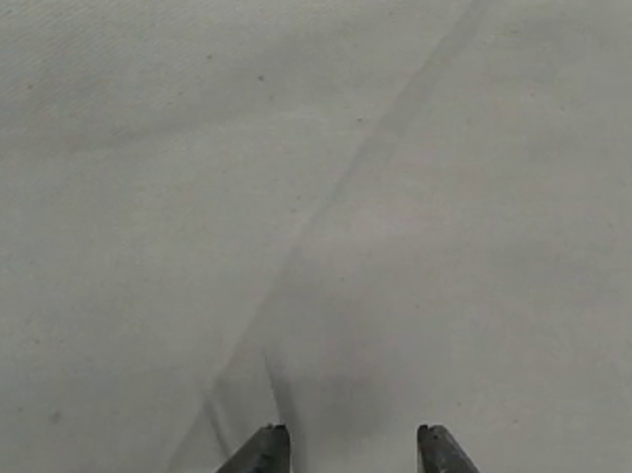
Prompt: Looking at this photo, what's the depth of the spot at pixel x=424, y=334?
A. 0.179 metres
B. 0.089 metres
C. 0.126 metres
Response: A

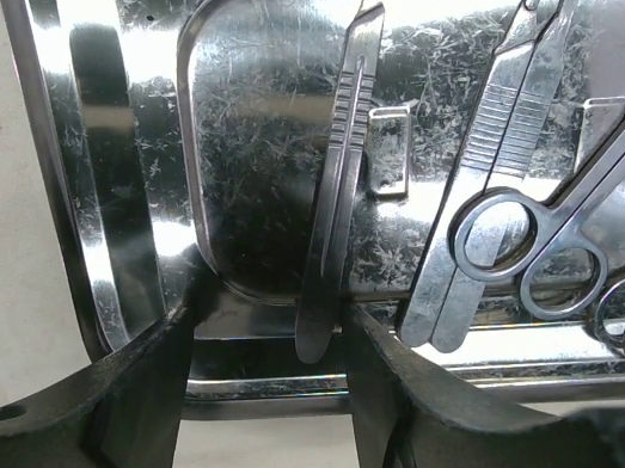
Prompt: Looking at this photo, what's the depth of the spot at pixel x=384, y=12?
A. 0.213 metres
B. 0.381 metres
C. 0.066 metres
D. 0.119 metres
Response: D

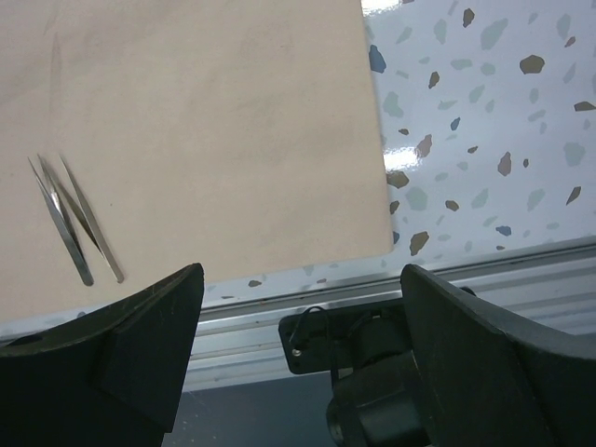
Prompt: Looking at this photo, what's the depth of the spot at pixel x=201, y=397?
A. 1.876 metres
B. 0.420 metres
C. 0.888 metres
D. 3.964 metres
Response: B

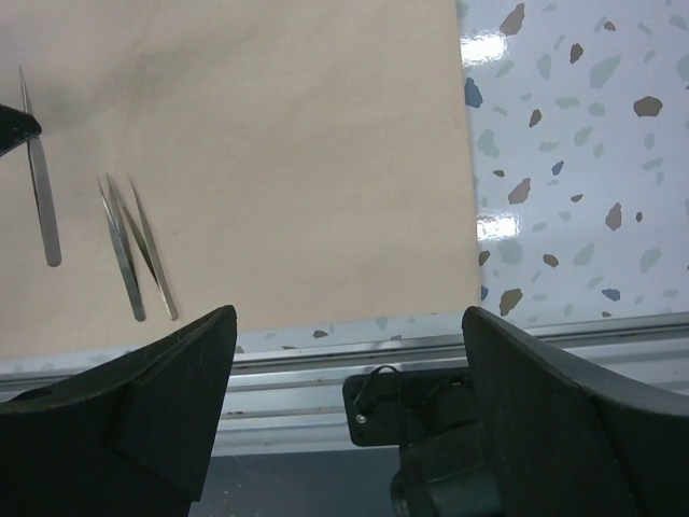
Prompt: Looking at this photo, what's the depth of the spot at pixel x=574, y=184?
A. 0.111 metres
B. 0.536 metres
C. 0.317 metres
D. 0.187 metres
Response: C

